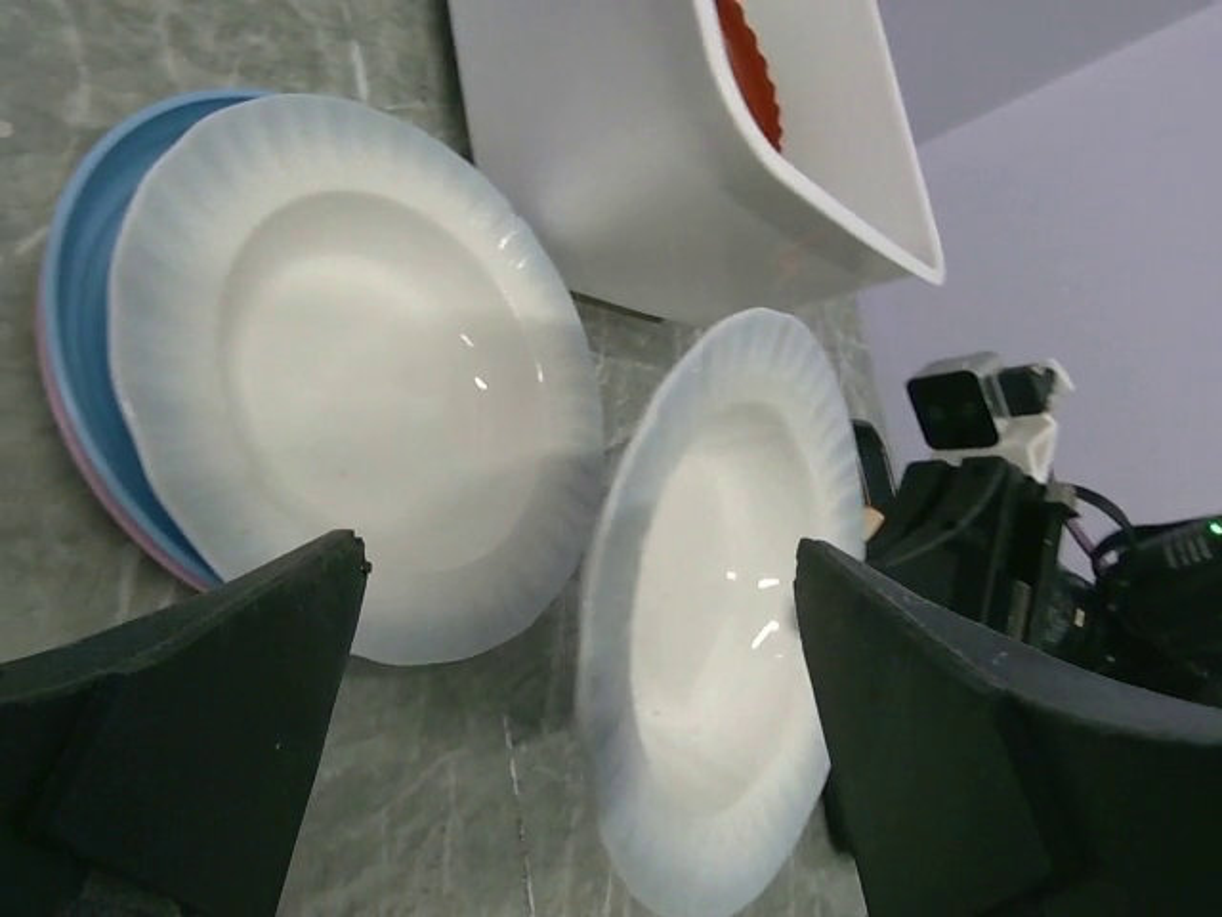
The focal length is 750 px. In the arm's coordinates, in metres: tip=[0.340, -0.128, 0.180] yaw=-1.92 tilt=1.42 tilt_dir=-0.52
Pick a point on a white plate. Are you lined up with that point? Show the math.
White plate: pixel (350, 348)
Where the gripper would land if lowered vertically: (220, 657)
Error right in the picture ~ 0.010 m
Error up in the picture ~ 0.118 m
Picture right, in the arm's axes = (cos(yaw), sin(yaw)) = (cos(-1.92), sin(-1.92)) = (-0.342, -0.940)
Picture up, in the arm's axes = (-sin(yaw), cos(yaw)) = (0.940, -0.342)
Move = error right * picture right + error up * picture up = 0.010 * (-0.342, -0.940) + 0.118 * (0.940, -0.342) = (0.107, -0.050) m
Target = tip + move = (0.340, -0.128) + (0.107, -0.050) = (0.447, -0.178) m
Distance to move = sqrt(0.107**2 + (-0.050)**2) = 0.118 m
Lined up (within 0.02 m)? 0.118 >= 0.02, so no
